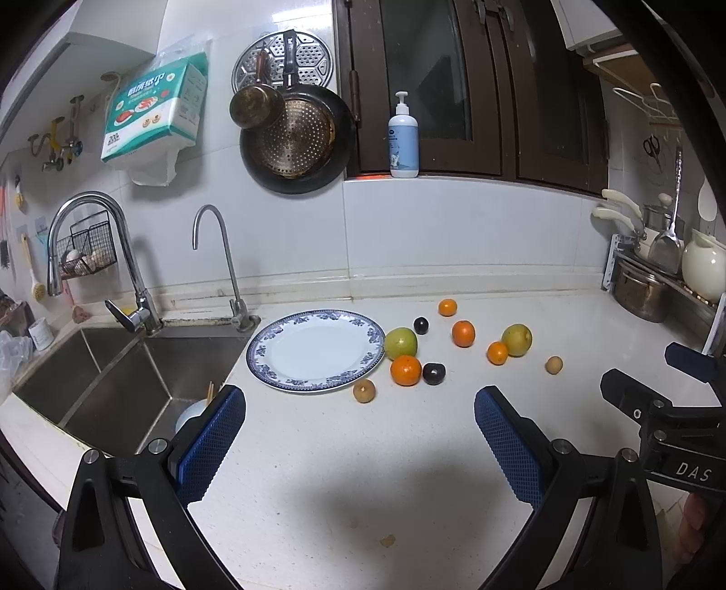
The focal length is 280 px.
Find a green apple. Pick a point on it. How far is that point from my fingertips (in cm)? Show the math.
Where the fingertips would meet: pixel (359, 380), depth ≈ 13.1 cm
Green apple: pixel (400, 343), depth ≈ 37.5 cm
Forward = object depth - fingertip depth = 37.5 - 13.1 = 24.4 cm
Right of the fingertips ≈ 5.6 cm
Down from the fingertips ≈ 1.3 cm
Straight-line distance = √(forward² + right² + down²) = √(24.4² + 5.6² + 1.3²) = 25.1 cm
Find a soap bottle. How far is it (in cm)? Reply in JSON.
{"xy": [403, 136], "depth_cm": 46.3}
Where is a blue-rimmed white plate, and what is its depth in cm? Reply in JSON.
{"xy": [291, 384], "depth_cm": 34.9}
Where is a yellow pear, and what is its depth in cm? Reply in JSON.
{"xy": [516, 339], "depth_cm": 36.0}
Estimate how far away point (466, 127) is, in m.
0.505
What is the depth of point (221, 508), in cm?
19.3
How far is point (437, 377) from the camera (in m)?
0.341
